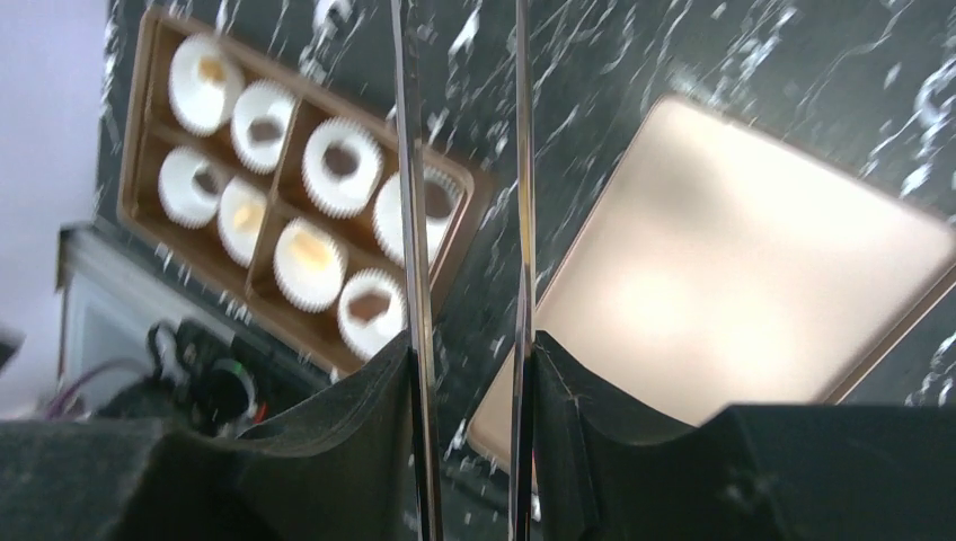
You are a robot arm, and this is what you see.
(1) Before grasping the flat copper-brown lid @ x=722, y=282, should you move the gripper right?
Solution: Yes.
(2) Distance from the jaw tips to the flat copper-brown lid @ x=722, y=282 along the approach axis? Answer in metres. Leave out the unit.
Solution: 0.128
